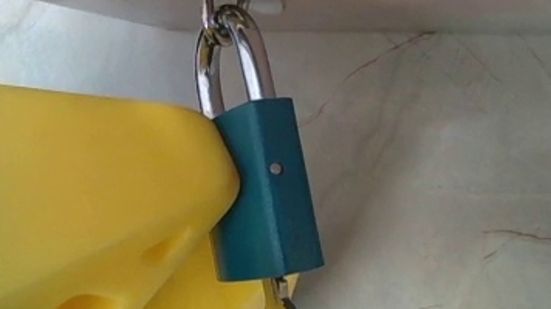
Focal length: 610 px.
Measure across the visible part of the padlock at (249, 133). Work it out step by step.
Real size ≈ 4.4 cm
Edges: (229, 4), (272, 278)
Apparent size = √((272 - 229)² + (278 - 4)²) = 277 px
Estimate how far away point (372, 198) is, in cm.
14.1
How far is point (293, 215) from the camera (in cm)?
8.5
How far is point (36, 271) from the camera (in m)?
0.062
